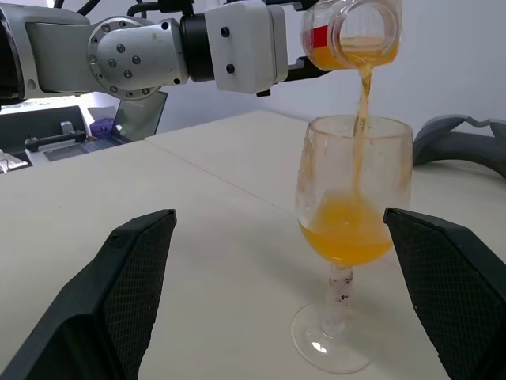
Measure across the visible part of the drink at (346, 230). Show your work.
Actual size: about 4.4 cm
Endpoints: (320, 204), (375, 259)
Size in pixels = sqrt((375 - 320)^2 + (259 - 204)^2) = 78 px
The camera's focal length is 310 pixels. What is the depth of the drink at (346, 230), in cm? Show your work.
Depth = focal length * actual size / size in pixels = 310 * 4.4 / 78 = 17.5 cm
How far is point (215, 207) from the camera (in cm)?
44.4
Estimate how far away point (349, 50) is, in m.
0.157
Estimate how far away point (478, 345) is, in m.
0.061
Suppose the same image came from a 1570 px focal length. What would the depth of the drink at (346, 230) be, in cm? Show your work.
Depth = focal length * actual size / size in pixels = 1570 * 4.4 / 78 = 88.6 cm
